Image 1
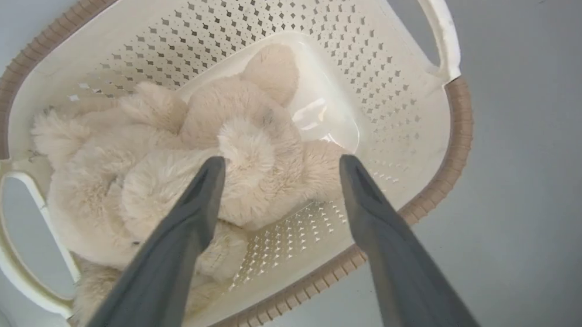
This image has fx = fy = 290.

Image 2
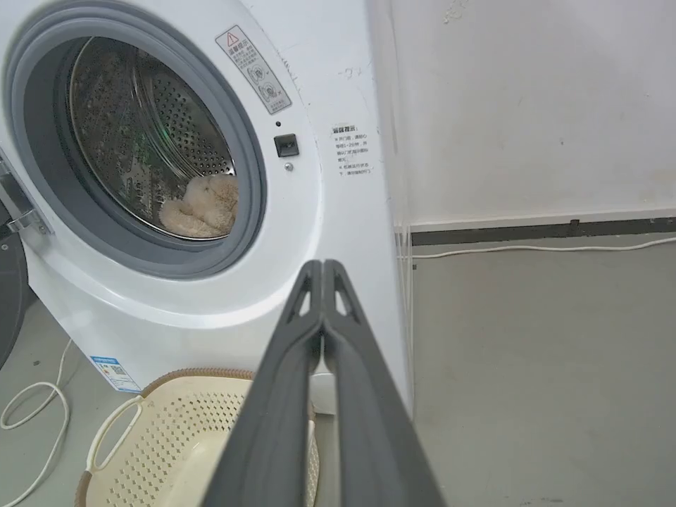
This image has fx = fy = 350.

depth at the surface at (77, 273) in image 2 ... 20 in.
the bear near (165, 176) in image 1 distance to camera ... 7 in.
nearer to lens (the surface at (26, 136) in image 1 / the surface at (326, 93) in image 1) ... The surface at (26, 136) in image 1.
